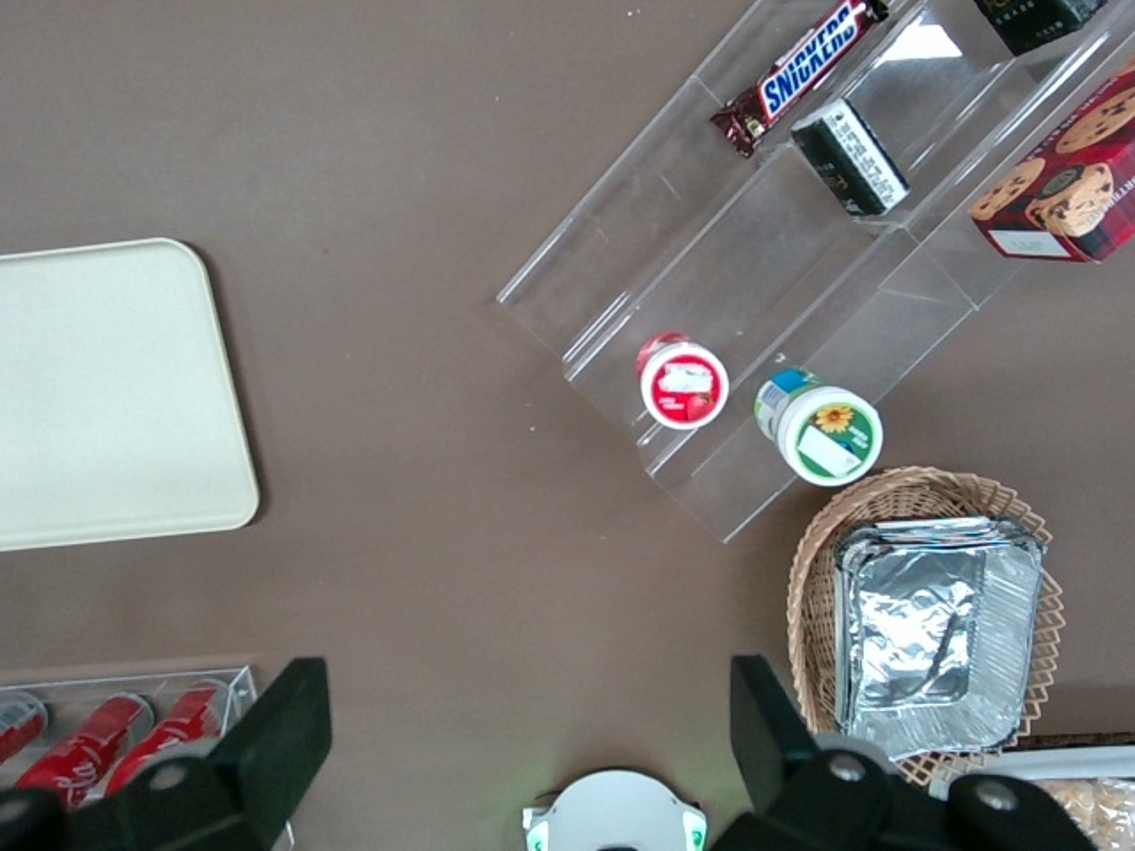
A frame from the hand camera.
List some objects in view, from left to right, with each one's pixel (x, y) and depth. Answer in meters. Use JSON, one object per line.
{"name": "clear plastic organizer", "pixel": [68, 704], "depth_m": 0.696}
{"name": "red soda can", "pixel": [80, 759], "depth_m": 0.591}
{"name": "white tray", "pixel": [119, 415], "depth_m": 0.616}
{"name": "red soda can", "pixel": [199, 713], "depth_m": 0.639}
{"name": "white lidded cup", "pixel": [683, 385], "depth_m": 0.434}
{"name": "chocolate bar", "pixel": [751, 114], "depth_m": 0.507}
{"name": "clear plastic organizer", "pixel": [754, 259], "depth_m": 0.556}
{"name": "white lidded cup", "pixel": [829, 435], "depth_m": 0.377}
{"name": "chocolate bar", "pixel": [834, 139], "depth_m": 0.420}
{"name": "wicker basket", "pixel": [900, 493], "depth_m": 0.591}
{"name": "foil-wrapped package", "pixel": [935, 617], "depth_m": 0.594}
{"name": "red cookie box", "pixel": [1073, 197], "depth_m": 0.344}

